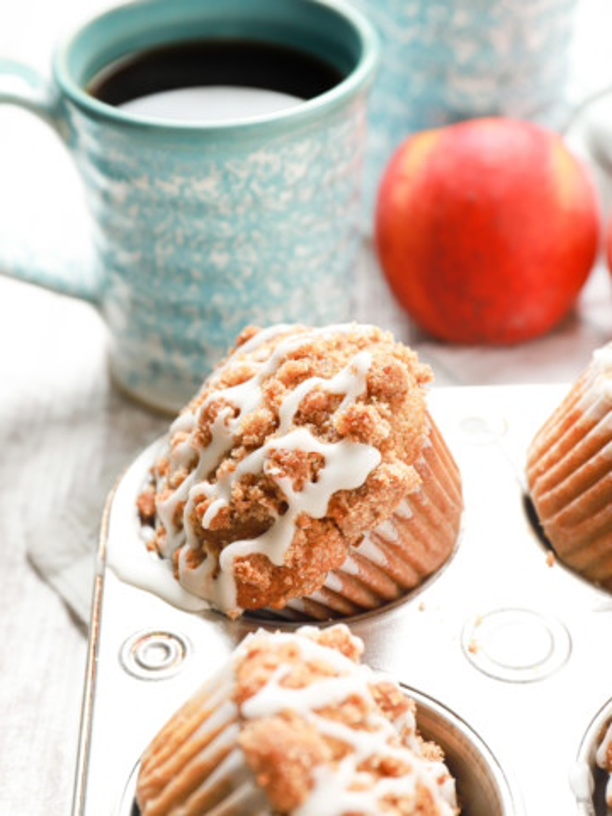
Let's figure out how wide the peach near (487, 230) is. In millimeters, please. Number only.
=> 69
Range to the pleated paper liner near (393, 546)? In millimeters, please. Number only.
=> 411
Determine whether the muffin near (305, 475) is narrower than 30 mm.
=> No
Is the peach near (487, 230) nearer to the camera than the muffin near (305, 475), or the other way round?
=> muffin
